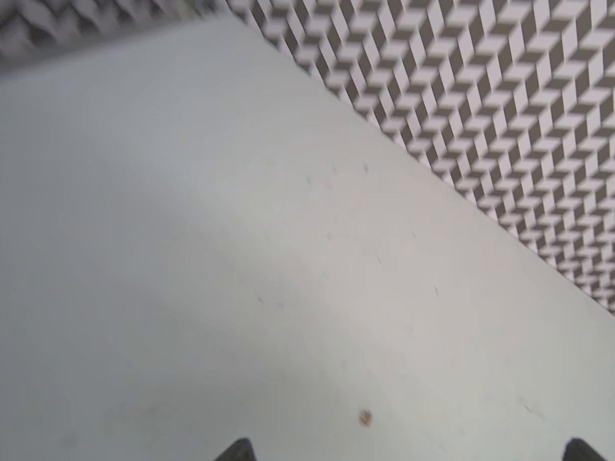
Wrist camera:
The range from the camera to pixel column 105, row 385 is 212 mm.
Comparing how far pixel column 454, row 200 and pixel column 368, row 438 are from the camera, the nearer is pixel column 368, row 438.
From where the picture was taken, pixel column 410, row 425 is about 247 mm away.
Along the camera's viewing axis, pixel column 370, row 351 is 276 mm out.
Pixel column 362, row 96 has a depth from the camera of 517 mm.
Pixel column 11, row 197 has a depth from the camera of 262 mm.
The 3D distance between pixel column 410, row 425 and pixel column 368, row 438 comes to 40 mm.
